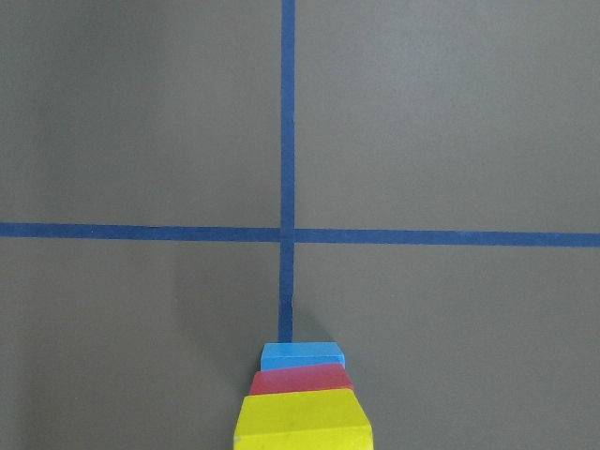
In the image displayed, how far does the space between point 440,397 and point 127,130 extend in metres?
0.291

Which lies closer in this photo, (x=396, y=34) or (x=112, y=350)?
(x=112, y=350)

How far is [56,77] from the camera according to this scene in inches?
12.37

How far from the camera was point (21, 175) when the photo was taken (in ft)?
1.005

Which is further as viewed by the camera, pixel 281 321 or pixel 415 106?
pixel 415 106

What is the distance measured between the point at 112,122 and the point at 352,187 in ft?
0.584

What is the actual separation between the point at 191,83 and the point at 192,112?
0.069 ft

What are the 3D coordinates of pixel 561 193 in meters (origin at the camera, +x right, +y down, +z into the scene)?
(0.194, -0.025, 0.323)

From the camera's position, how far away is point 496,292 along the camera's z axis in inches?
12.32

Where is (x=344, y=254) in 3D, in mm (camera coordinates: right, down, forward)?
(32, 20, 310)

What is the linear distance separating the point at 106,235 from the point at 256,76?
0.157 meters

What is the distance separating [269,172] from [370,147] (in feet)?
0.251

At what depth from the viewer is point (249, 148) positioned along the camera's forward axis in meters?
0.314

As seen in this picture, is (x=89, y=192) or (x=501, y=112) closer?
(x=89, y=192)

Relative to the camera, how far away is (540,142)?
1.070 feet

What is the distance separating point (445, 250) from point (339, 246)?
3.03 inches

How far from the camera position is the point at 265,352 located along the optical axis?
286 mm

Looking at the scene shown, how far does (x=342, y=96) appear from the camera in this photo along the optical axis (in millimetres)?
322

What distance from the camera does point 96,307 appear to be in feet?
0.984

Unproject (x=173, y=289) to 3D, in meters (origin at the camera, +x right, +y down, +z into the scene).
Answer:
(-0.088, 0.043, 0.302)

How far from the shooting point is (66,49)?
0.316 m
